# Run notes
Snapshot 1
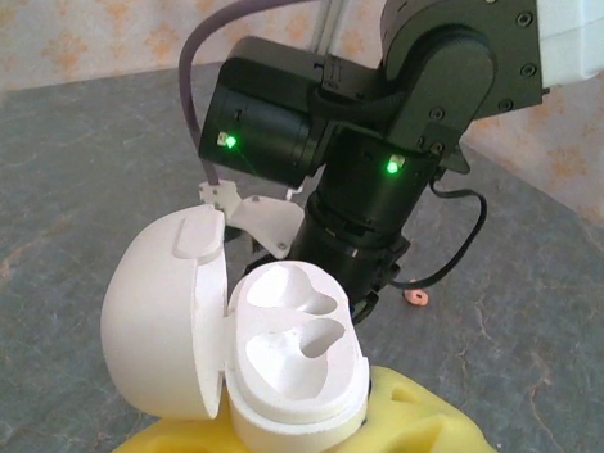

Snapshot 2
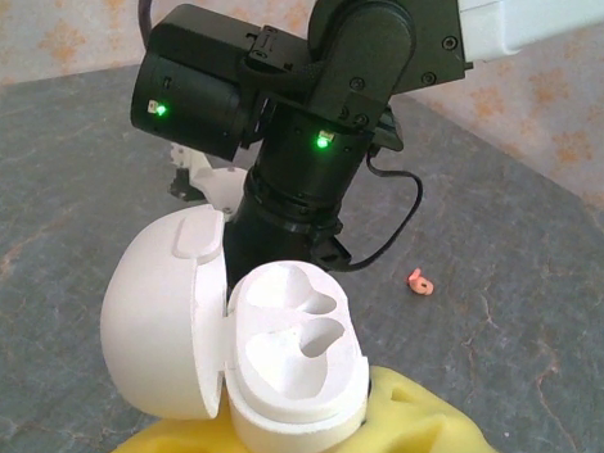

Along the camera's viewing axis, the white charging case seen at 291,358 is 3.0 inches out.
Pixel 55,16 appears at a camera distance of 23.5 inches.
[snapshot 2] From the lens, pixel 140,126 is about 10.5 inches away.
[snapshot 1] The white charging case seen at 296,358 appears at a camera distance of 3.0 inches.
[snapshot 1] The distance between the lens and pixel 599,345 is 20.0 inches.
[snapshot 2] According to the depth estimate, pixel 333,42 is 8.6 inches from the camera.
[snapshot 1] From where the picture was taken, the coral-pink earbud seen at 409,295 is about 19.1 inches away.
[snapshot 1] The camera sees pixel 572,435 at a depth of 16.3 inches.
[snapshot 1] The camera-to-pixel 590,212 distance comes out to 29.6 inches.
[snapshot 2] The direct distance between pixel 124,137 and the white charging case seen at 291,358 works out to 21.0 inches.
